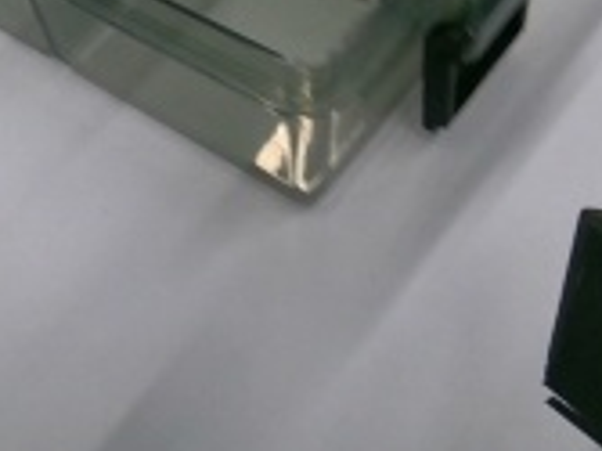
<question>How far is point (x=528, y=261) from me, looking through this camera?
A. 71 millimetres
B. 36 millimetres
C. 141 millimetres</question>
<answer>C.</answer>
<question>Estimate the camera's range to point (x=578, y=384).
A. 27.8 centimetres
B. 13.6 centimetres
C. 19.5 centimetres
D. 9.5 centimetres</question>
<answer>D.</answer>
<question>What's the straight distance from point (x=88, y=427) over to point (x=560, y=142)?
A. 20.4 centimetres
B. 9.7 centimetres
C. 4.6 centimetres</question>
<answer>B.</answer>
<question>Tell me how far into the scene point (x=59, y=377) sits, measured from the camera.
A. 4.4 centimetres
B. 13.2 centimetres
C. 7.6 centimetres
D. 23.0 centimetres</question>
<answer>B.</answer>
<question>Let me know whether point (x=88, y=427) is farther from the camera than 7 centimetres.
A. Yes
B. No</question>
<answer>A.</answer>
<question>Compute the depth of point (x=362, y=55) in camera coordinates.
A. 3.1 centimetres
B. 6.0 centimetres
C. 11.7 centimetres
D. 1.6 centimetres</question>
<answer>C.</answer>
